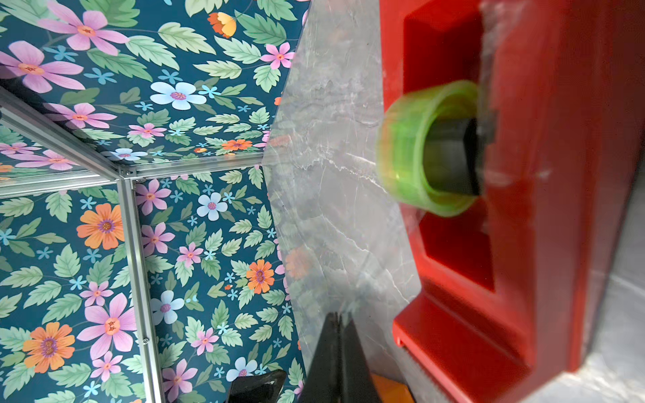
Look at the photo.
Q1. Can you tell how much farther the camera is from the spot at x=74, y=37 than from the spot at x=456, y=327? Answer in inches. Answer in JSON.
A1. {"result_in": 7.5}

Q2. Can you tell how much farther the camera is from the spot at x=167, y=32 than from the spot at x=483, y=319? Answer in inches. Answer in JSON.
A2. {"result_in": 8.7}

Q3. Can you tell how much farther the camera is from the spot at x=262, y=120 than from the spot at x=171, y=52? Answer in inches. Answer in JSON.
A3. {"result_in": 9.8}

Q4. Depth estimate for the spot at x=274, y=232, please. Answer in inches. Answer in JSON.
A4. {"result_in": 32.6}

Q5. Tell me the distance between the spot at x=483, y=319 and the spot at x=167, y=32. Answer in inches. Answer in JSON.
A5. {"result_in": 17.5}

